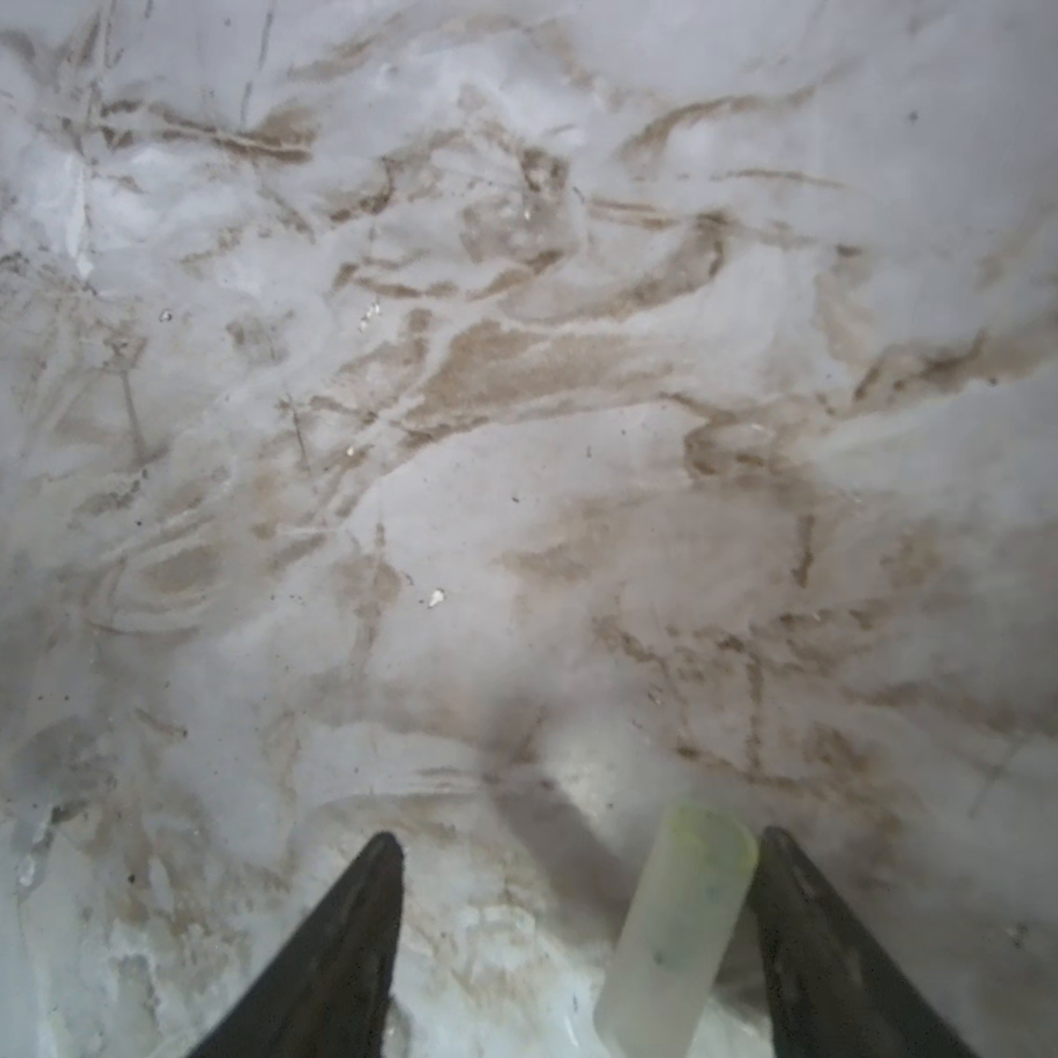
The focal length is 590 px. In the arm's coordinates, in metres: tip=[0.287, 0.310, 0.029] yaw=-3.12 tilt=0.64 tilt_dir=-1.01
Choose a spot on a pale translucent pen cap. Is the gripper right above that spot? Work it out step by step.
Pale translucent pen cap: at (679, 927)
Spot straight below the gripper: (607, 834)
Gap right in the picture ≈ 0.014 m
Gap up in the picture ≈ -0.011 m
Picture right, in the arm's axes = (cos(yaw), sin(yaw)) = (cos(-3.12), sin(-3.12)) = (-1.000, -0.022)
Picture up, in the arm's axes = (-sin(yaw), cos(yaw)) = (0.022, -1.000)
Move = gap right · picture right + gap up · picture up = 0.014 · (-1.000, -0.022) + (-0.011) · (0.022, -1.000) = (-0.014, 0.011) m
New position = tip + move = (0.287, 0.310) + (-0.014, 0.011) = (0.273, 0.321) m
Distance to move = √((-0.014)² + 0.011²) = 0.018 m
Lined up (within 0.02 m)? 0.018 < 0.02, so yes
